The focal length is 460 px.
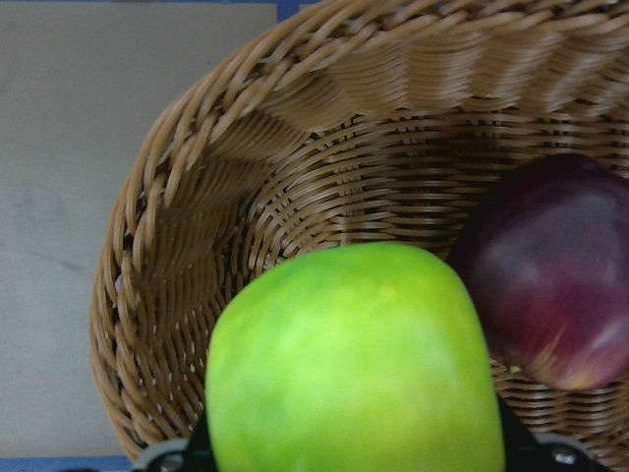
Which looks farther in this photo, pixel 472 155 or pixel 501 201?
pixel 472 155

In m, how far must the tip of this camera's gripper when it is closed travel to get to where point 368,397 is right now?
0.050

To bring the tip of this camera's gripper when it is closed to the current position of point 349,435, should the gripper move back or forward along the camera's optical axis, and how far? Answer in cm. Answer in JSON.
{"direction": "back", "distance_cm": 4.9}

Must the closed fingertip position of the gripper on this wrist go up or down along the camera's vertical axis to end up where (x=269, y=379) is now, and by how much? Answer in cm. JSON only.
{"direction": "up", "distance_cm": 2.1}

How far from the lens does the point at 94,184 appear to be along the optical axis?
0.700 ft

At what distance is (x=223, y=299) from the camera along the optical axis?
21.6cm

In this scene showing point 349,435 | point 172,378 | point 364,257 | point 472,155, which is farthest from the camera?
point 472,155

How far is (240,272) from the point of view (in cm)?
21.3

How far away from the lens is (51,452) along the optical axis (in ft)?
0.813

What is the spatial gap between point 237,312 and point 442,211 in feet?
0.389

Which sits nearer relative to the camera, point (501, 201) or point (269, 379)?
point (269, 379)

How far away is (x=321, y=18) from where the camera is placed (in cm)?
13.7

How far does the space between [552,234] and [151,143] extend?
0.136 m

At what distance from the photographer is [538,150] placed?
20.8 cm

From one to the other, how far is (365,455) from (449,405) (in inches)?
0.97

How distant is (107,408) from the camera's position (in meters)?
0.164

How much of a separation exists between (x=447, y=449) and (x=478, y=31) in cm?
12.1

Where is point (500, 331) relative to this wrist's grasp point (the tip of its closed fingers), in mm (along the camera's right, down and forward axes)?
(56, -23, 7)

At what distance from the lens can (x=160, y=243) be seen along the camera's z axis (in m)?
0.157

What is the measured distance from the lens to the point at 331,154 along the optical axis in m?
0.203

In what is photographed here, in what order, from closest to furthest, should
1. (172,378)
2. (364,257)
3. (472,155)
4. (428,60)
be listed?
(364,257) → (428,60) → (172,378) → (472,155)

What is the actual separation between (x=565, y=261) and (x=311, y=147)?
10.9 cm

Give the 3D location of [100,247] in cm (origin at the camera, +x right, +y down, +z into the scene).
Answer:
(-10.4, 0.5, 22.1)

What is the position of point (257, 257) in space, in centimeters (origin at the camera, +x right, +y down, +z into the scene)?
(-2.8, 1.0, 21.2)

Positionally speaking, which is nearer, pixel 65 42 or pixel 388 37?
pixel 388 37

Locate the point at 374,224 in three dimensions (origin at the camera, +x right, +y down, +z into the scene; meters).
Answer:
(0.027, -0.005, 0.211)

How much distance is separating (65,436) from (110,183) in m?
0.142
